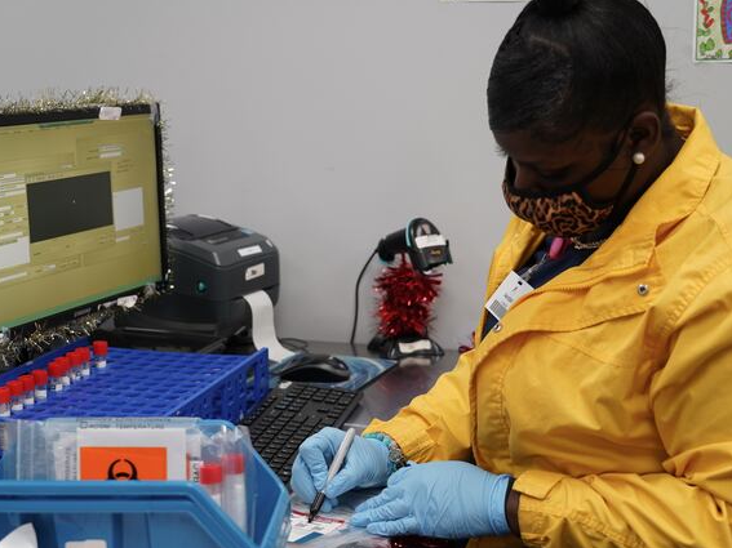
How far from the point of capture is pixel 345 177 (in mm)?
2180

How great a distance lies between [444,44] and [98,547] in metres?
1.50

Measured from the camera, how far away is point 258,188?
2242 millimetres

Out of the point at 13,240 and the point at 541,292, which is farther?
the point at 13,240

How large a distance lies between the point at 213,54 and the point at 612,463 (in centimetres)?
147

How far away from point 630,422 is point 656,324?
0.13 meters

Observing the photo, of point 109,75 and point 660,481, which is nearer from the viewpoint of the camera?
point 660,481

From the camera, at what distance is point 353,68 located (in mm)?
2131

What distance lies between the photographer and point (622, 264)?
43.3 inches

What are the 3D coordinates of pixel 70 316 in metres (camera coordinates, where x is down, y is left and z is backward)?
(0.07, 0.51, -1.61)

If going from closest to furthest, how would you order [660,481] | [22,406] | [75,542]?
[75,542] → [660,481] → [22,406]

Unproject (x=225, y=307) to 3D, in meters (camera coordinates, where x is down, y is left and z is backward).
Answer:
(0.07, 0.29, -1.95)

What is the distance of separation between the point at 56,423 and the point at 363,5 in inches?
56.1

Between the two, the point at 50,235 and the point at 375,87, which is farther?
the point at 375,87

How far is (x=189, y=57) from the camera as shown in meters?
2.24

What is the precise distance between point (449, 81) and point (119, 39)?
821mm

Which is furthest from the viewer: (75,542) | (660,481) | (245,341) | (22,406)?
(245,341)

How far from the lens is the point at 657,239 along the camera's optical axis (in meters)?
1.10

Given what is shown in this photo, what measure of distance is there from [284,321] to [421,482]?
3.68 feet

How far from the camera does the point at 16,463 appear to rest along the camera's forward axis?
3.01 feet

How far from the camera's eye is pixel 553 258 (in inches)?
53.9

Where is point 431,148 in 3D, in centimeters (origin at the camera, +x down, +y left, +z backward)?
(-28, -15, -212)

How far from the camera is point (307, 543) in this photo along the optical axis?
1.17 meters
